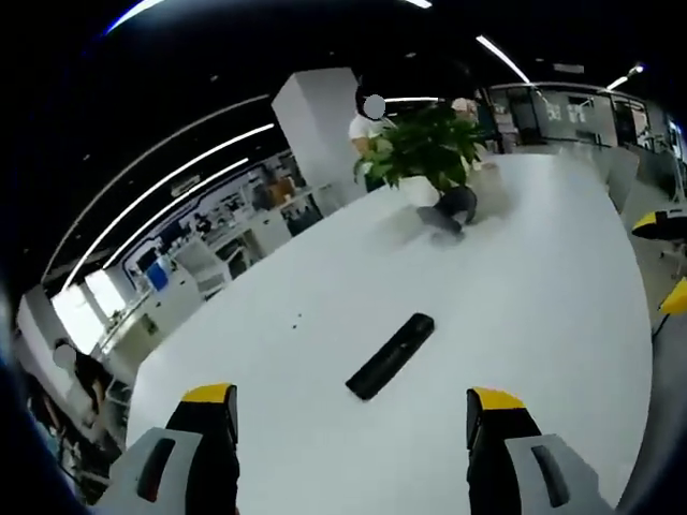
Seen from the camera, the leafy potted plant located at <423, 146> lies further off than point <411, 350> by about 188 millimeters.
From the lens, point <272, 390> is about 323 millimeters away.
Measured from the camera, the black remote control located at <391, 355> is 292 millimeters away.
From the lens, the wide white table located at <514, 280> is about 310 millimeters away.
